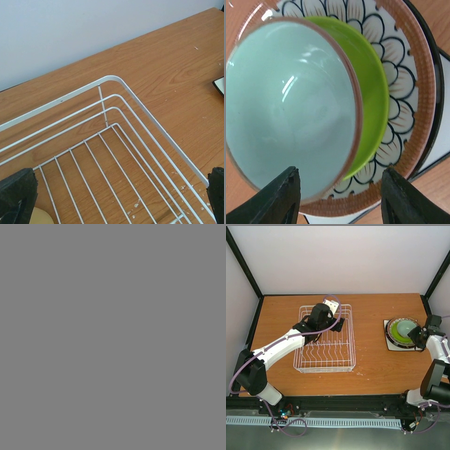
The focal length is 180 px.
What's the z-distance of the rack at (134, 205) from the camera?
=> 11.3 in
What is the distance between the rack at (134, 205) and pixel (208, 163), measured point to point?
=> 5.9 in
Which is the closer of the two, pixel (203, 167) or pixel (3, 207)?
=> Pixel (3, 207)
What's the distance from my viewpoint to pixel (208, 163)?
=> 12.4 in
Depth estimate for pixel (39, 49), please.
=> 16.8 in
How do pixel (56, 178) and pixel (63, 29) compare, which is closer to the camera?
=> Pixel (56, 178)
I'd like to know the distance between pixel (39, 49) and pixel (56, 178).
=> 11.4 in
